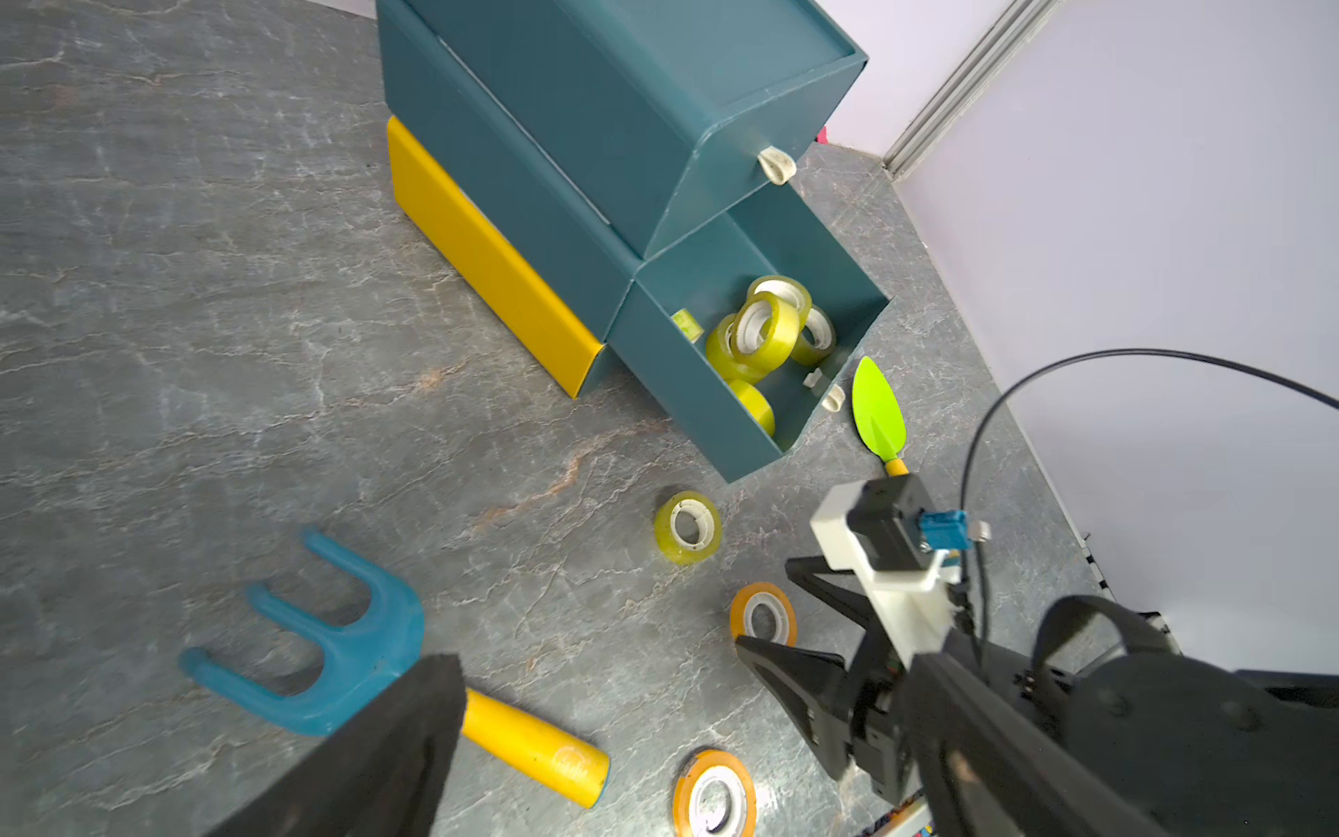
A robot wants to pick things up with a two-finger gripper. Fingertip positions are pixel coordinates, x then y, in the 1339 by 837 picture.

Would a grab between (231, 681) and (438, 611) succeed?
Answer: No

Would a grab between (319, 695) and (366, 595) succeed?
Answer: No

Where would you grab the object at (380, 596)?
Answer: [[257, 739], [375, 547]]

